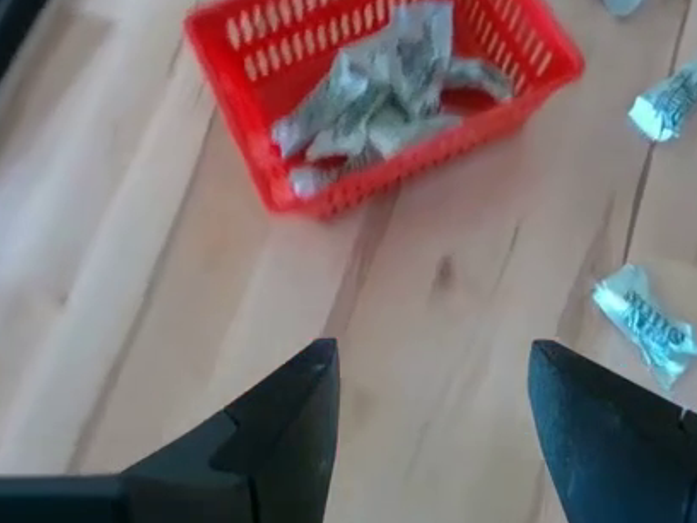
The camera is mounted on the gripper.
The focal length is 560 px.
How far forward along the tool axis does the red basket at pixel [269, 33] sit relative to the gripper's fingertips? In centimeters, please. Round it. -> About 21 cm.
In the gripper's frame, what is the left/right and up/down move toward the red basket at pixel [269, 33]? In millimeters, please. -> Move 70 mm left and 71 mm up.
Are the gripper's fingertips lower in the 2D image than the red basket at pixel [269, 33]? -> Yes.
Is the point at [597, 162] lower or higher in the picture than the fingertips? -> In the picture, the point at [597, 162] appears higher than the fingertips.
